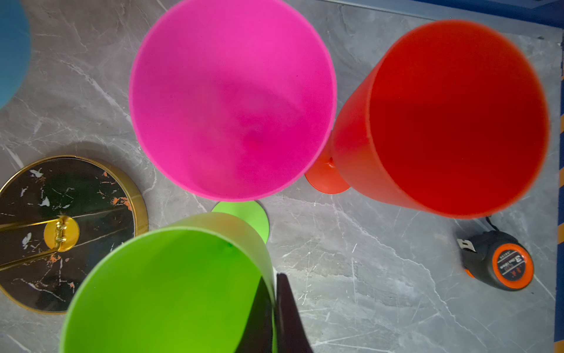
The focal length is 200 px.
- Say whether the surface at (296, 335) sits closer to the lens than the surface at (451, 13) does.
- Yes.
- Check: the surface at (142, 224) nearer than 30 cm to camera?
- Yes.
- what depth is the surface at (446, 254) at
(Unit: centimetres) Use a full sentence.
- Measured from the camera, the surface at (446, 254) is 25.3 cm away.
- distance from the surface at (296, 335) to the surface at (426, 232)? (Unit: centimetres) Reply in plain English.
- Straight-line distance, the surface at (296, 335) to the surface at (426, 232): 27.0 cm.
- Tell me the distance from the viewpoint to the surface at (191, 298). (Unit: centimetres) Use a full sentence.
- As far as I can tell, the surface at (191, 298) is 13.1 cm from the camera.
- Measure the surface at (451, 13) to the surface at (446, 254), straight line. (Unit: centimetres) Use a full sentence.
- The distance from the surface at (451, 13) to the surface at (446, 254) is 30.9 cm.
- The surface at (191, 298) to the surface at (468, 212), how far? (Unit: centimetres) Use a full sentence.
- A string stretched from the surface at (191, 298) to the surface at (468, 212) would measure 15.9 cm.
